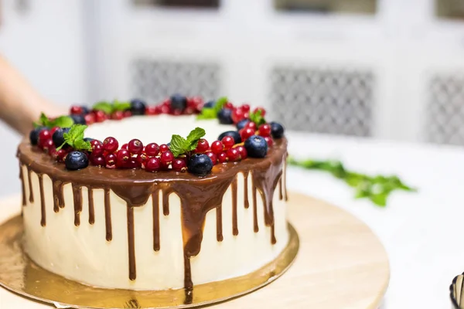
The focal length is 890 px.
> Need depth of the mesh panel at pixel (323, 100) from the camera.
Roughly 3.09 m.
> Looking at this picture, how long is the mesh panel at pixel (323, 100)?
Approximately 0.35 m.
